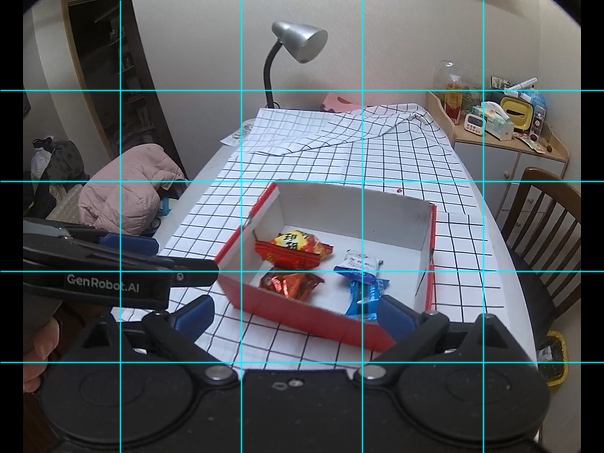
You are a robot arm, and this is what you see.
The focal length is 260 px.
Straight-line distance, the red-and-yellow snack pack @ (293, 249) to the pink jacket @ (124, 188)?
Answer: About 934 mm.
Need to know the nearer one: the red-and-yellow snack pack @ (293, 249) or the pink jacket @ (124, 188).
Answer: The red-and-yellow snack pack.
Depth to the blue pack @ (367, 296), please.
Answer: About 355 mm.
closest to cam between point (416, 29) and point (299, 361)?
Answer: Point (299, 361).
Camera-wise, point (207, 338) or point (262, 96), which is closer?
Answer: Point (207, 338).
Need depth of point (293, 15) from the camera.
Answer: About 747 mm.
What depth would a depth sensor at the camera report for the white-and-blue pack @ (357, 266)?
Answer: About 395 mm.
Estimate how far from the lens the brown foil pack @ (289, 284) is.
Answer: About 364 mm.
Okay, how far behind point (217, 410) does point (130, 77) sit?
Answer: About 2217 mm.
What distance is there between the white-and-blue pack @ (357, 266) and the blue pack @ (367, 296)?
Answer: About 56 mm.
